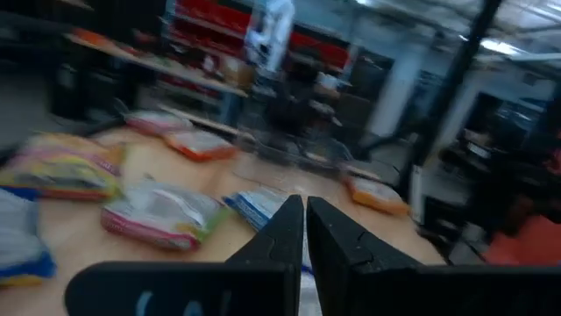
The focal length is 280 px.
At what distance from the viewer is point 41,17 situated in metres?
3.126

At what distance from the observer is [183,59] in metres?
3.393

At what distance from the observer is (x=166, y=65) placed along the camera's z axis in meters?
3.029

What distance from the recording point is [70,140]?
0.392m

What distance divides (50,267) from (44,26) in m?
3.986

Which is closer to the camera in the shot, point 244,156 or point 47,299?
point 47,299

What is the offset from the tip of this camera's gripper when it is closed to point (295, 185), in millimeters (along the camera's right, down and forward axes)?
(20, 38, 541)

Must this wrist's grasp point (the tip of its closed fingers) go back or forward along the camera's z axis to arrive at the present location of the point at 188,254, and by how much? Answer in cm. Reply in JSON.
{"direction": "forward", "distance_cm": 23.4}

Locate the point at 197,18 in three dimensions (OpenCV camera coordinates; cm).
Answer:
(-108.0, -180.3, 358.5)

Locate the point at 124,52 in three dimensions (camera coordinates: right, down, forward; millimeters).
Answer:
(-1604, -1098, 2846)

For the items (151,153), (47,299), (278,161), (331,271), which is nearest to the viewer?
(331,271)

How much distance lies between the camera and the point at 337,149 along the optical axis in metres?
0.775

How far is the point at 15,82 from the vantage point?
3211 millimetres

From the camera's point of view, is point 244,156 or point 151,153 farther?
point 244,156

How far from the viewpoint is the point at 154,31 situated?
10.747 ft

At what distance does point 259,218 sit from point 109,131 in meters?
0.409

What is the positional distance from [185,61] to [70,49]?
3.801ft

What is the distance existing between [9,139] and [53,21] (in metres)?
1.790

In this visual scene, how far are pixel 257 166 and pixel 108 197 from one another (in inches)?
14.04

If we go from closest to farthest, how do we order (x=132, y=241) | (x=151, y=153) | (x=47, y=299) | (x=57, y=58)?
(x=47, y=299)
(x=132, y=241)
(x=151, y=153)
(x=57, y=58)

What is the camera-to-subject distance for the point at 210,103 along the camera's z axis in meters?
4.095

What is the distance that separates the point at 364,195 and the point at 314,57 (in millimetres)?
326

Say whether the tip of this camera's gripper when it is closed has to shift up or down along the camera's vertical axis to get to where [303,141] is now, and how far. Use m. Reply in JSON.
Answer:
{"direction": "up", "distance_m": 0.070}

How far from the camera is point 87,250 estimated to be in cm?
29.9

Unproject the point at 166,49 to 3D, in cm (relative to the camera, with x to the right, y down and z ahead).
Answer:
(-141.1, -134.6, 341.6)

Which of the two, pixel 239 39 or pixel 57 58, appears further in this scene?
pixel 239 39

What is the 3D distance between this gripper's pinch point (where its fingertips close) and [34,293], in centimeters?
27.5
